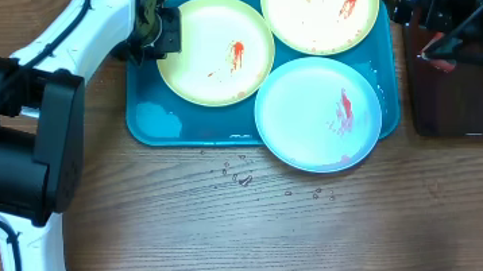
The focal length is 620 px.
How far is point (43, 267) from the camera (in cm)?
60.1
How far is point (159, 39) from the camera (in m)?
0.85
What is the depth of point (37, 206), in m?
0.52
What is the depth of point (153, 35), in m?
0.82
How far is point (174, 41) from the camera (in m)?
0.85
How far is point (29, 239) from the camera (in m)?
0.56
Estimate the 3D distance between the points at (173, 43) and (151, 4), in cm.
13.7
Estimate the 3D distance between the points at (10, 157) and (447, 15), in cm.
42.6
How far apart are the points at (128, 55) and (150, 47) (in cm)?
3.5
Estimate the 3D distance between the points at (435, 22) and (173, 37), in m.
0.37
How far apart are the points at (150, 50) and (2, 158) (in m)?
0.37
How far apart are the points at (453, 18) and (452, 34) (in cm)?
1.7
